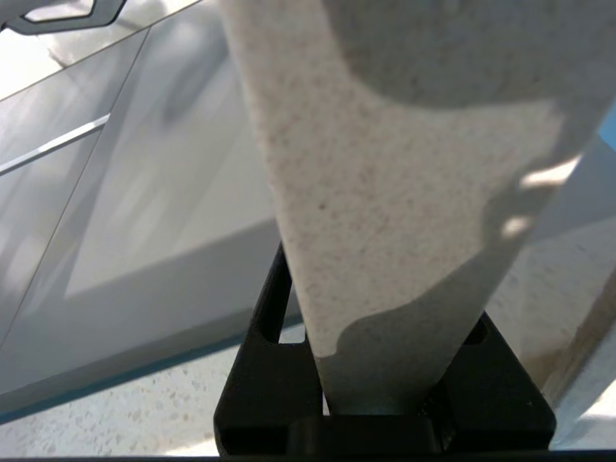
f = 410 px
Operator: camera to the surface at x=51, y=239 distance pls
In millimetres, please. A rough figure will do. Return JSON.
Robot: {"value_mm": 401}
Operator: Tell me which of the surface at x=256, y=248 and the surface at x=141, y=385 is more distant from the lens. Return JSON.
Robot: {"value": "surface at x=256, y=248"}
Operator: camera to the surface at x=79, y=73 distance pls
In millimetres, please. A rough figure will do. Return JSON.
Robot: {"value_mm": 786}
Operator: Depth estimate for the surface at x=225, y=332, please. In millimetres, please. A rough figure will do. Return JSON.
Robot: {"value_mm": 243}
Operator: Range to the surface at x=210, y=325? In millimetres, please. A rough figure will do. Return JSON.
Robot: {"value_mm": 251}
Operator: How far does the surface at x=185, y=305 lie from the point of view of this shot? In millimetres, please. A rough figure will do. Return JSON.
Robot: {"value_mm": 270}
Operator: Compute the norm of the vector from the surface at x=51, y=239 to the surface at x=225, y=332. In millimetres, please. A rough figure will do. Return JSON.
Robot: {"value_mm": 259}
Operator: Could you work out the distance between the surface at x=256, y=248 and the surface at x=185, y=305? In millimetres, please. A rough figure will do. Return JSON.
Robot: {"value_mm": 59}
